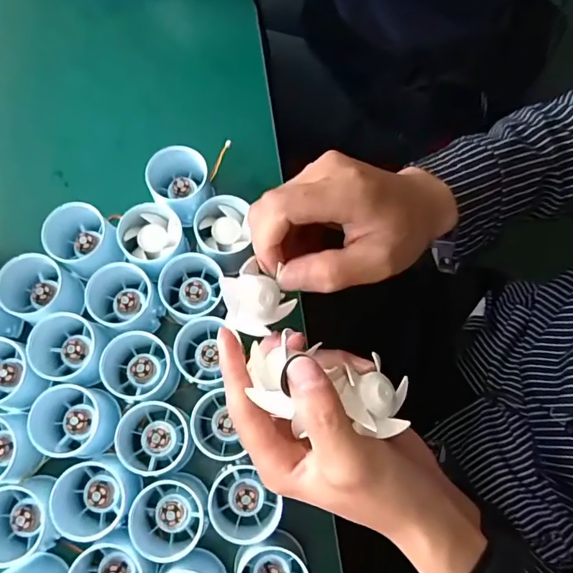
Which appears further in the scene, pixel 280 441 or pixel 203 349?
pixel 203 349

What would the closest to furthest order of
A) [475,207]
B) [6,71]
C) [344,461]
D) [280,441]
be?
1. [344,461]
2. [280,441]
3. [475,207]
4. [6,71]

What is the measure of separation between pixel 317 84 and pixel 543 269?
0.394m

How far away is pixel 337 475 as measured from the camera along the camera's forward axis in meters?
0.232

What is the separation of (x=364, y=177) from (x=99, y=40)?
1.312ft

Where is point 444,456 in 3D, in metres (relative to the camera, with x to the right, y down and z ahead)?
(0.114, 0.123, 0.339)

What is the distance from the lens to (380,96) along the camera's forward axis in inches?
25.45

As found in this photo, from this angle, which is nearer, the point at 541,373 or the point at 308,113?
the point at 541,373

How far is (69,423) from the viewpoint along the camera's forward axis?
13.57 inches

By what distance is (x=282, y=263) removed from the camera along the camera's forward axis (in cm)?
26.8

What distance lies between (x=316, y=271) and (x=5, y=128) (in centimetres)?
40.0

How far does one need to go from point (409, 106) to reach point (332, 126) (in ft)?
0.353

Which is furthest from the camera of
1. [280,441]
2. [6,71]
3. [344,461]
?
[6,71]

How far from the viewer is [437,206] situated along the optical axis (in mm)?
306

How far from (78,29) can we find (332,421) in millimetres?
502

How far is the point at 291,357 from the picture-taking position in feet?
0.774

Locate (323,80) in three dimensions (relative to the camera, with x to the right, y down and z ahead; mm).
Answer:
(52, -292, 672)

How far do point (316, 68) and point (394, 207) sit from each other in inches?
18.96

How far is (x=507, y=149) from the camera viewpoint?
1.107 feet

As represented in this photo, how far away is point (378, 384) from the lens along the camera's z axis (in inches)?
9.88

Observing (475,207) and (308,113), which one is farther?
(308,113)

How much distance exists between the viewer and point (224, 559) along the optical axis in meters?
0.354

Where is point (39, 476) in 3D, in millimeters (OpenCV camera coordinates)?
(-195, 150, 352)
